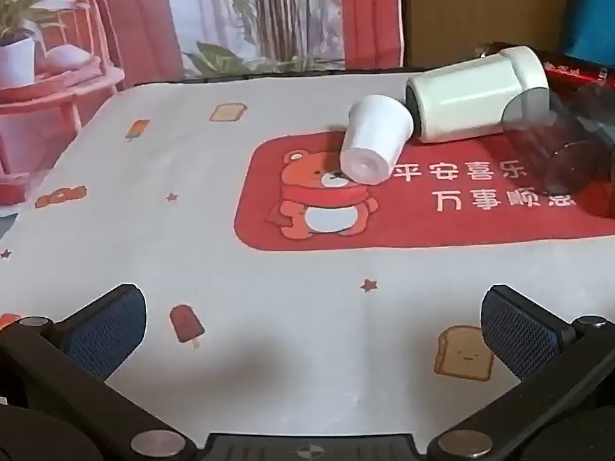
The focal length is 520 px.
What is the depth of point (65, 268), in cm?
40.7
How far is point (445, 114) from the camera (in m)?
0.486
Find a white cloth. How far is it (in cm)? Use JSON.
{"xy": [252, 324], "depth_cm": 35.4}
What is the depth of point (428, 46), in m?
0.851
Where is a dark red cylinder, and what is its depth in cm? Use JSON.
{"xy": [590, 76], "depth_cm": 51.1}
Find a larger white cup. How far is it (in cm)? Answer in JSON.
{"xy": [475, 103], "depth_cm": 48.4}
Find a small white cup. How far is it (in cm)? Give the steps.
Pixel: (375, 139)
Endpoints: (365, 184), (387, 96)
Size in the image = √((387 − 365)² + (184 − 96)²) = 91 px
Physical size ≈ 8.4 cm
Distance = focal length × physical size ÷ size in the image = 520 × 8.4 ÷ 91 = 48.0 cm
